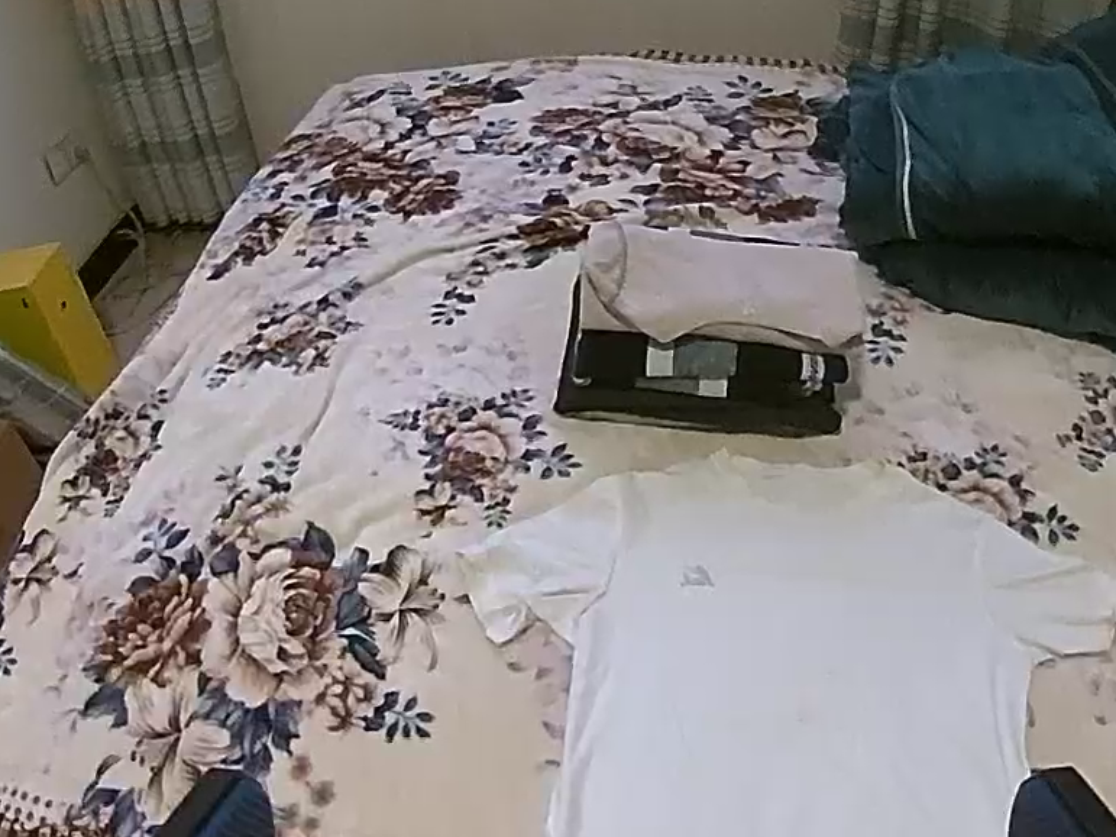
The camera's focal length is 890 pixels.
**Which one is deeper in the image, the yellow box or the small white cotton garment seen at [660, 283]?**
the yellow box

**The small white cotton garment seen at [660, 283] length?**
0.32 metres

